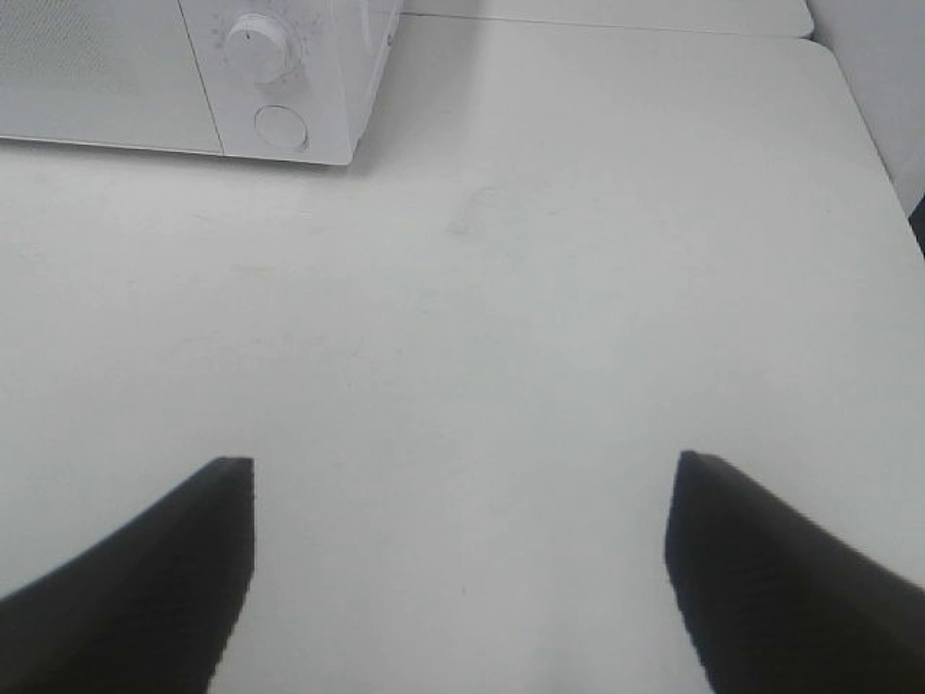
to avoid bumping into the round button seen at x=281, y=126, should the gripper go left or right?
A) left
B) right
Answer: B) right
Does forward motion of 20 cm put the gripper's fingertips on the far side of the point level with the round button?
A) No
B) Yes
Answer: A) No
Would moving the gripper to the right take it away from the microwave seen at x=226, y=78?
A) Yes
B) No
Answer: A) Yes
